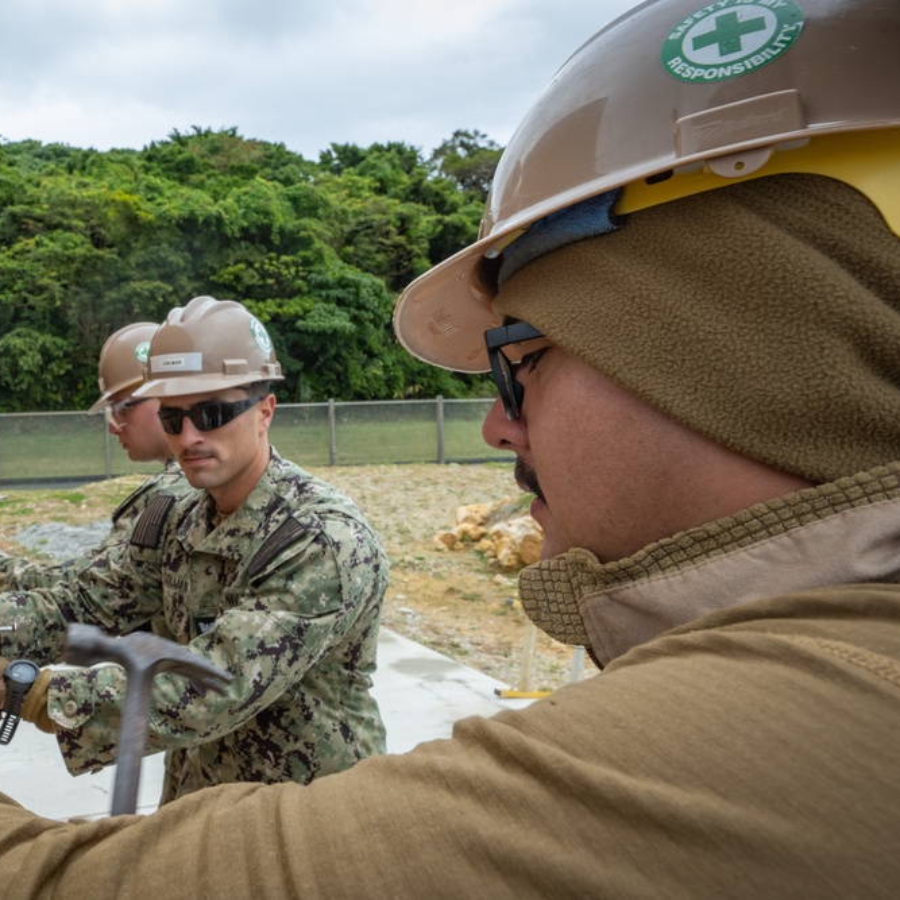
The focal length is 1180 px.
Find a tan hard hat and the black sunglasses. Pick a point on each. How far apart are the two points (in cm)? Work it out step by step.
Tan hard hat: at (208, 350), depth ~ 179.0 cm
Black sunglasses: at (204, 414), depth ~ 171.7 cm
Difference in the image plane ~ 10.0 cm
Depth difference = 179.0 - 171.7 = 7.3 cm
Total distance = sqrt(difference in the image plane**2 + depth difference**2) = sqrt(10.0**2 + 7.3**2) = 12.4 cm
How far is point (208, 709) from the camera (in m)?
1.367
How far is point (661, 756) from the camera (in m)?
0.659
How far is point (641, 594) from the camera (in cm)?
81.2
